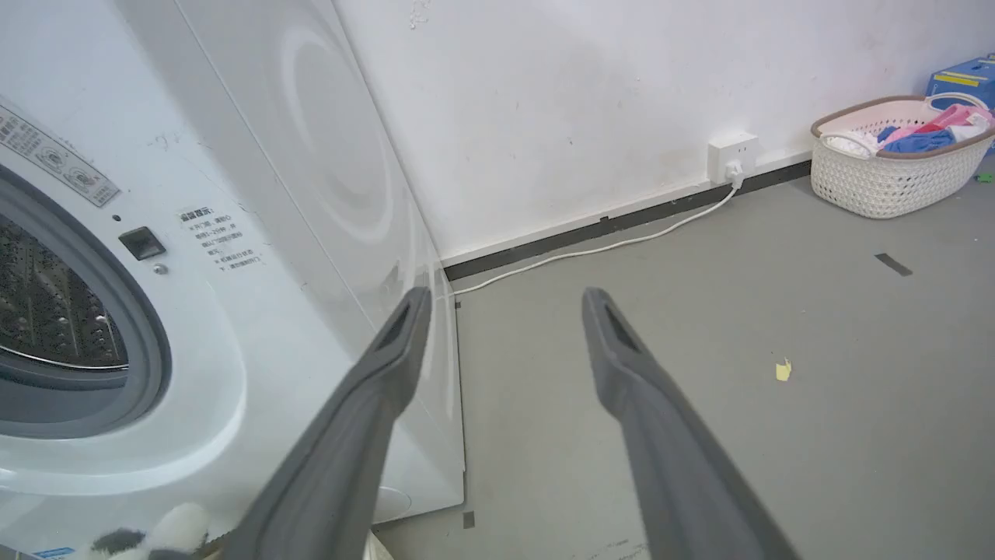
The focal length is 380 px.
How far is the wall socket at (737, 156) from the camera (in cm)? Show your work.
Real size ≈ 11.2 cm
Opposite edges: (707, 162), (758, 152)
Size in pixels = √((758 - 707)² + (162 - 152)²) = 52 px
Depth = focal length × real size / size in pixels = 380 × 11.2 / 52 = 81.8 cm
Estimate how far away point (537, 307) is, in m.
0.802
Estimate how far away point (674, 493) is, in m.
0.060
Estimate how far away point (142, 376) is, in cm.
33.1
